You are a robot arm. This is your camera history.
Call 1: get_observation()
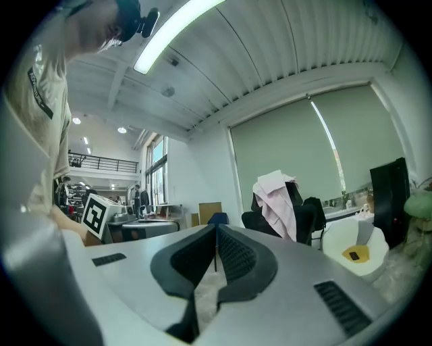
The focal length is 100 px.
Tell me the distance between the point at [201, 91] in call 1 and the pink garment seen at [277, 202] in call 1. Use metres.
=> 2.01 m.
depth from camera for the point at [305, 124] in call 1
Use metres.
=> 1.32 m.
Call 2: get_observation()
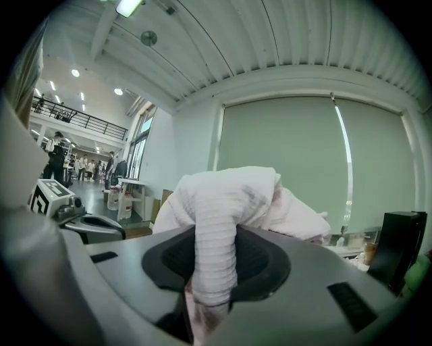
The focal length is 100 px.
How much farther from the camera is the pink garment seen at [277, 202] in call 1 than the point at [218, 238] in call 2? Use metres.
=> 0.42 m.
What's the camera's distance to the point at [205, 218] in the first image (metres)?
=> 2.08 m.
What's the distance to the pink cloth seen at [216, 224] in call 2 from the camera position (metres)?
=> 0.09 m.
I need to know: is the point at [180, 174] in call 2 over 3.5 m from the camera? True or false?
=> False.
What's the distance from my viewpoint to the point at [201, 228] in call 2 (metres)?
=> 0.09 m.
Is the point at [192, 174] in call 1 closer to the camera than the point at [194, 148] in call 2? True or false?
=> False.
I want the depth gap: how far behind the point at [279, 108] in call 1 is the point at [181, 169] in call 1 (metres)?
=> 1.20 m.
